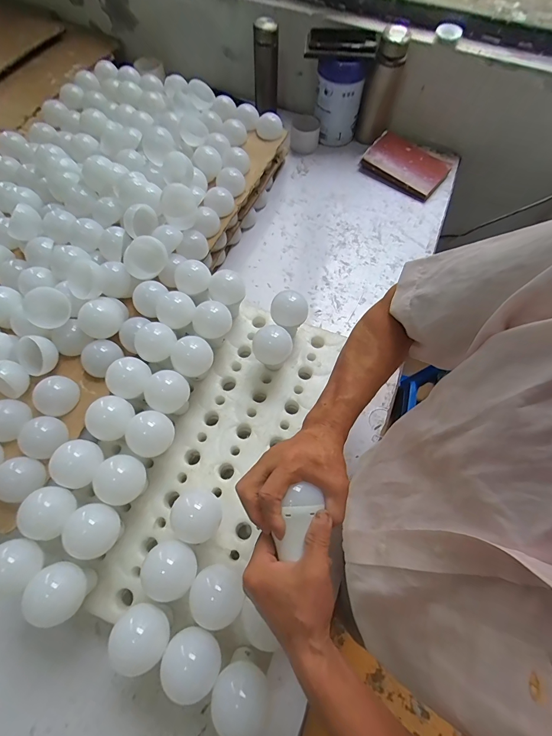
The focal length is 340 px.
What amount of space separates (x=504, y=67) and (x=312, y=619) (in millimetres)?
1217

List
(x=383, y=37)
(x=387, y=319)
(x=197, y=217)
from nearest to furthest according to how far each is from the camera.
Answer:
(x=387, y=319) < (x=197, y=217) < (x=383, y=37)

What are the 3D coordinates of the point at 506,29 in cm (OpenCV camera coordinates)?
(55.0, -80.6, 81.1)

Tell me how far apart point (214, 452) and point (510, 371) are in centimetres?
43.6

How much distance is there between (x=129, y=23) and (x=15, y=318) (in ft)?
3.46

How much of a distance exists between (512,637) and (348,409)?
0.720 feet

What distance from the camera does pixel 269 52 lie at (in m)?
0.85

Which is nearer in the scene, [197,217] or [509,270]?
[509,270]

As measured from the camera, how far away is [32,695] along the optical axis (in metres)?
0.48

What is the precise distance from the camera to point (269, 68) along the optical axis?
0.89 metres

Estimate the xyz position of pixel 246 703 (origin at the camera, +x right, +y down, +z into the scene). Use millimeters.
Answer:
(-31, 362, 367)

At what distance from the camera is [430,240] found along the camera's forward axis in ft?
2.82

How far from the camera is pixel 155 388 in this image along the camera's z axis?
518 mm

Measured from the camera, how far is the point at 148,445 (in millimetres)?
485

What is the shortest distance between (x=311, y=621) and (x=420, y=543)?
114 millimetres

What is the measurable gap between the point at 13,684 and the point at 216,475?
40.5 centimetres

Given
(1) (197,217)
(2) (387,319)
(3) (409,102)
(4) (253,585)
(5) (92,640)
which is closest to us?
(4) (253,585)

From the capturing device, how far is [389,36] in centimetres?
80.0

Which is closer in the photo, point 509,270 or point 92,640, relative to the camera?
point 509,270

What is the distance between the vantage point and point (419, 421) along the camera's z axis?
362 millimetres

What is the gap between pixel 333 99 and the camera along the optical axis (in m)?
0.87

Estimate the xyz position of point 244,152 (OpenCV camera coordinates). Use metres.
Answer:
(-0.072, -0.489, 0.774)

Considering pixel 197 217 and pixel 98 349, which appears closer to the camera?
pixel 98 349
